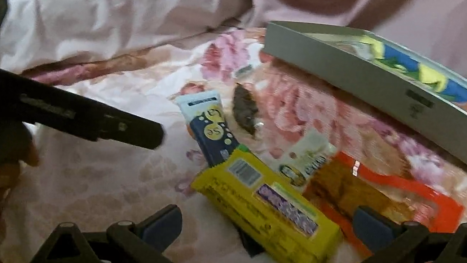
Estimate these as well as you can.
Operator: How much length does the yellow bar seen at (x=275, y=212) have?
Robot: Maybe 10.7 cm.
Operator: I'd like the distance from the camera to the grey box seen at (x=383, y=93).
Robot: The camera is 20.3 cm from the grey box seen at (x=383, y=93).
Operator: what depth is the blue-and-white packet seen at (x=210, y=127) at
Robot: 22.4 cm or so.
